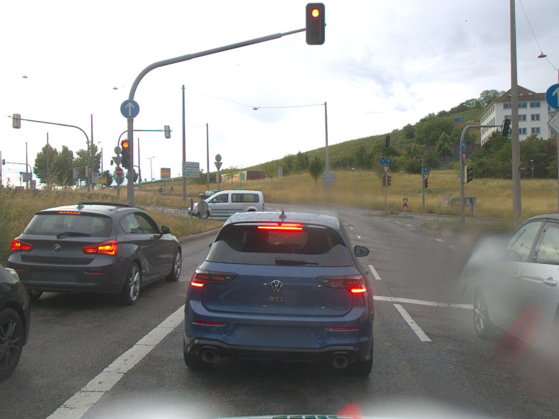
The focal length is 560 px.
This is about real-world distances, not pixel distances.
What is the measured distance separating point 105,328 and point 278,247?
347cm

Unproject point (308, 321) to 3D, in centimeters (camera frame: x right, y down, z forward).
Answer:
(24, 88, 465)

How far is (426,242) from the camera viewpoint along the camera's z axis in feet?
75.7

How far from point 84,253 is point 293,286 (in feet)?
14.0

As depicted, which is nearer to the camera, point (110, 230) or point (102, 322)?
point (102, 322)

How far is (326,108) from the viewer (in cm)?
6792

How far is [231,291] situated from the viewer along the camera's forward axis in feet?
15.6

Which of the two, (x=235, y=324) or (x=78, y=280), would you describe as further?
(x=78, y=280)

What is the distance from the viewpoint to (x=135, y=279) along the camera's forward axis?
8.59 metres

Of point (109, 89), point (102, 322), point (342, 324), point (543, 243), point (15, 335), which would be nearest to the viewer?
point (342, 324)

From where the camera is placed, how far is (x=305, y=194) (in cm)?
7551

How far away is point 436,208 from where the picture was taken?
52391 mm

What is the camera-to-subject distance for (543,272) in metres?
5.36

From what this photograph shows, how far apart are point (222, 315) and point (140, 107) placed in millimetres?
14234

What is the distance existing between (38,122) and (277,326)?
40.5 m

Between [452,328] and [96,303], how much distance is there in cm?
499

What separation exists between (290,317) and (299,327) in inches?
4.2

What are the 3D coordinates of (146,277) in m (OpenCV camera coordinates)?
(-2.14, 1.05, 9.12)

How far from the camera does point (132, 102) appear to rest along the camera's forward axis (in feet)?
58.9

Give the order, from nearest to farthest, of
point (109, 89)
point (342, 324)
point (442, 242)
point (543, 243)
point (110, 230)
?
point (342, 324), point (543, 243), point (110, 230), point (109, 89), point (442, 242)

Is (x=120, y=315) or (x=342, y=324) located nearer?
(x=342, y=324)

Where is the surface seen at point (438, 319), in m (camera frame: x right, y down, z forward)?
(2.28, 1.50, 8.04)

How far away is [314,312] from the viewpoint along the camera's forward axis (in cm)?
469
